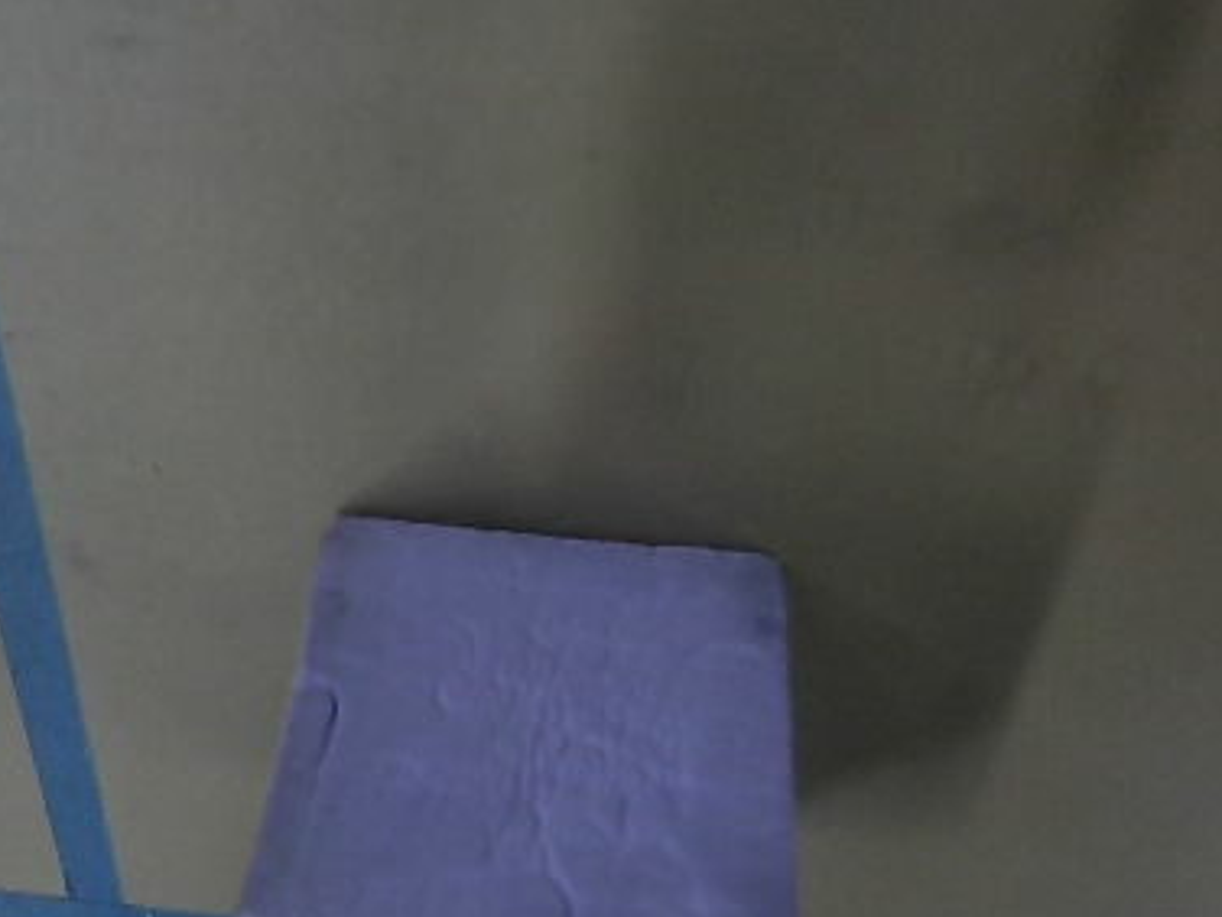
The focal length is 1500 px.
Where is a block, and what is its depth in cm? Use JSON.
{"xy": [534, 892], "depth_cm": 15.2}
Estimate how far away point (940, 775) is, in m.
0.213
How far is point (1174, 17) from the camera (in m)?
0.141
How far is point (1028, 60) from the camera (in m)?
0.146
